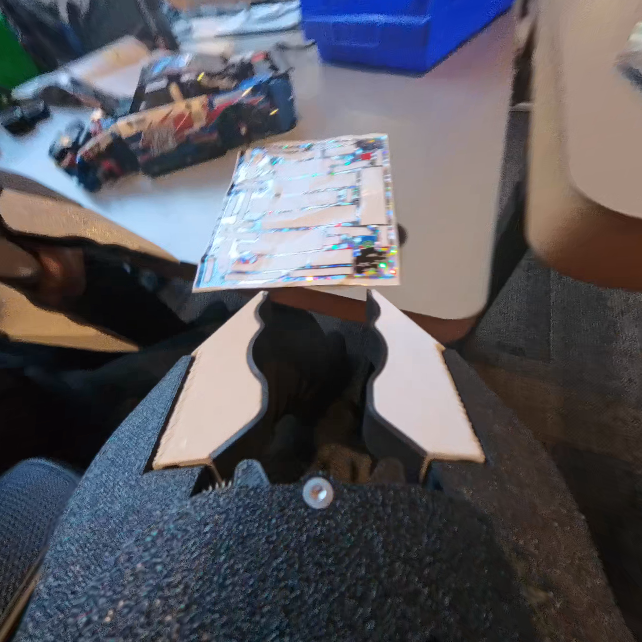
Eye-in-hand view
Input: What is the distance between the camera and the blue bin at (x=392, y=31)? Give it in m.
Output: 0.325 m
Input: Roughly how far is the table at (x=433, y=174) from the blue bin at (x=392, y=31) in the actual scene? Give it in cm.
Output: 23.4 cm
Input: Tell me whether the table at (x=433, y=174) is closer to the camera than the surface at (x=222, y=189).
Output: yes
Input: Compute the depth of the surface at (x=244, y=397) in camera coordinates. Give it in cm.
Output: 7.6 cm
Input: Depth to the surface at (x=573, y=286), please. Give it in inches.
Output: 35.2 in
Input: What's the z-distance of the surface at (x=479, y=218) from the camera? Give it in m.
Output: 0.205 m
